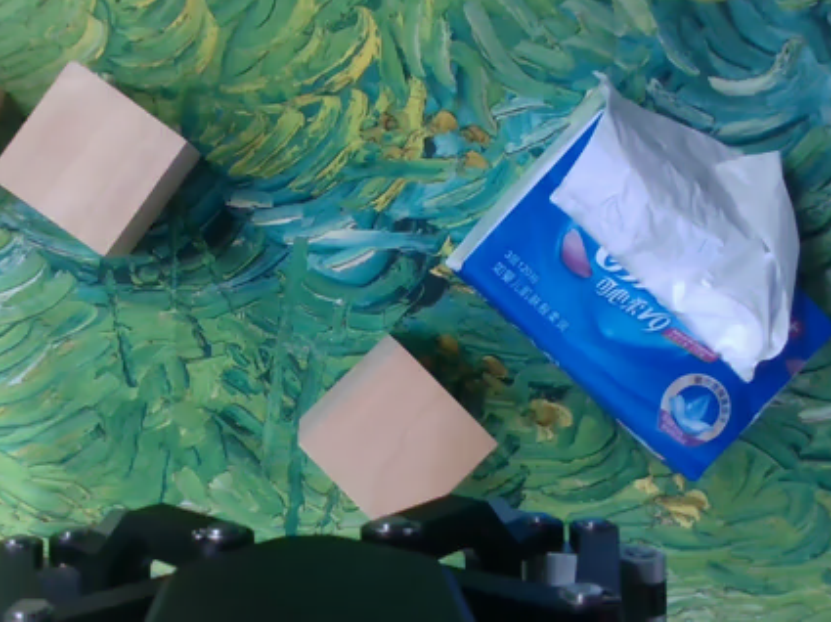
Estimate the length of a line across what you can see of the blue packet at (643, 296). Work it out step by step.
Physical span ≈ 14.2 cm
Edge pixels: (519, 182), (763, 405)
Span in pixels = √((763 - 519)² + (405 - 182)²) = 331 px
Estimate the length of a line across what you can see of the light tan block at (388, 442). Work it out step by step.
Physical span ≈ 6.0 cm
Edge pixels: (342, 488), (443, 388)
Span in pixels = √((443 - 342)² + (488 - 388)²) = 142 px
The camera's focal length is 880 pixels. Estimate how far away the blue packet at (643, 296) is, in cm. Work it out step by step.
Depth = focal length × physical span / span in pixels = 880 × 14.2 / 331 = 37.8 cm
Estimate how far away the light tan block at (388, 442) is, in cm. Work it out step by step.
Depth = focal length × physical span / span in pixels = 880 × 6.0 / 142 = 37.2 cm
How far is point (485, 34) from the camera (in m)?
0.427
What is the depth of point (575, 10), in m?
0.428
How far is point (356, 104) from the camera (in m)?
0.426
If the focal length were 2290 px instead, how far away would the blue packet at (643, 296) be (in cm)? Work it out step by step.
Depth = focal length × physical span / span in pixels = 2290 × 14.2 / 331 = 98.2 cm
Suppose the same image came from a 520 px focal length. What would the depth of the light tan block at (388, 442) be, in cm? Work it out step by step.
Depth = focal length × physical span / span in pixels = 520 × 6.0 / 142 = 22.0 cm
